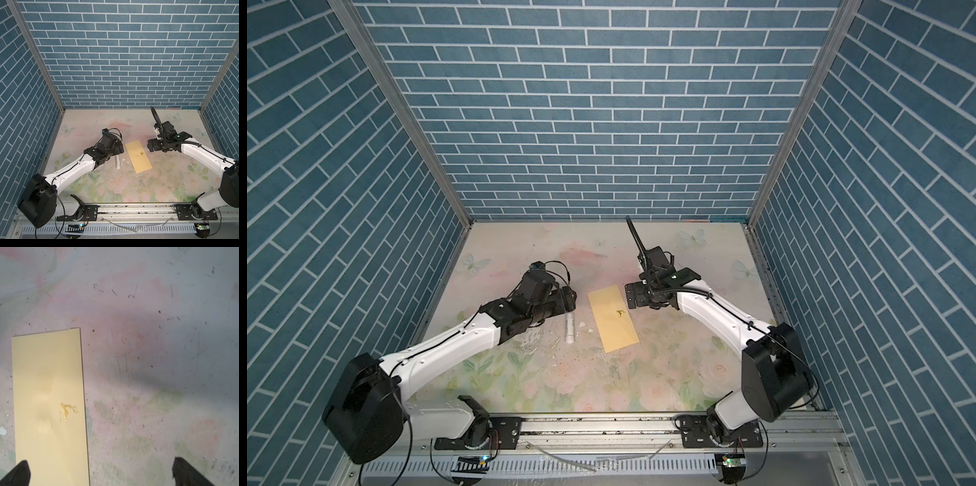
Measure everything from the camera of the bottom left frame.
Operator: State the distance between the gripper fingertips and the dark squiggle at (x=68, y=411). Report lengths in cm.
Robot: approx. 13.2 cm
